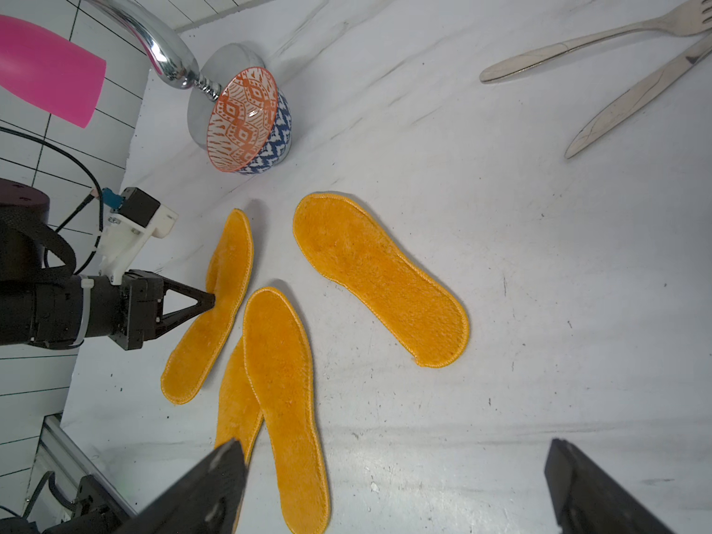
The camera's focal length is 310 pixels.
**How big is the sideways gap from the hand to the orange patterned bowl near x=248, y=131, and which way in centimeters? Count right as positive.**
-19.4

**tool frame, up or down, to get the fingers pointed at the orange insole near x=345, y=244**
down

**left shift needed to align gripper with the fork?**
No.

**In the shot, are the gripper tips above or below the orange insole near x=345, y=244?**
Below.

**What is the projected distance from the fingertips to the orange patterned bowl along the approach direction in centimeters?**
37.6

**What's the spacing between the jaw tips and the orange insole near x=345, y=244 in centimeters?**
25.1

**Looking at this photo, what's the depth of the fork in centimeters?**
22.4

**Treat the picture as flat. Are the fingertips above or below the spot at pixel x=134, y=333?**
Below.

